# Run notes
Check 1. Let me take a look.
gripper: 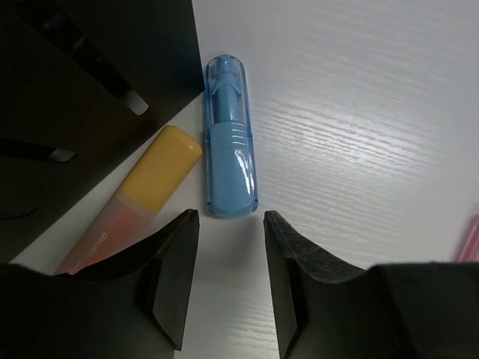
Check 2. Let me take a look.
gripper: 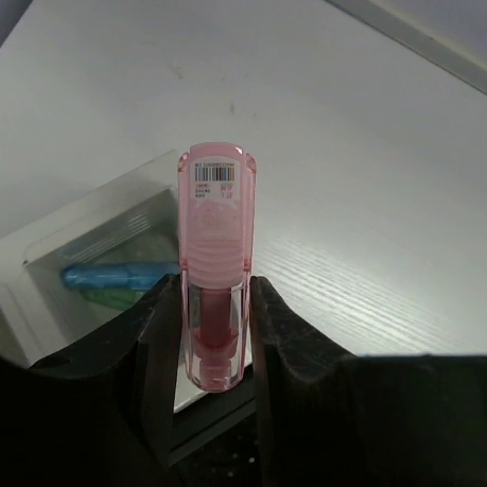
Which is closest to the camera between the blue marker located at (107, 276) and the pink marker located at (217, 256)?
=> the pink marker
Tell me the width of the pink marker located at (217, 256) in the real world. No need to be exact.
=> roughly 23 mm
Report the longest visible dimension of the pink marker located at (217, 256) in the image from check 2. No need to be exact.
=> roughly 82 mm
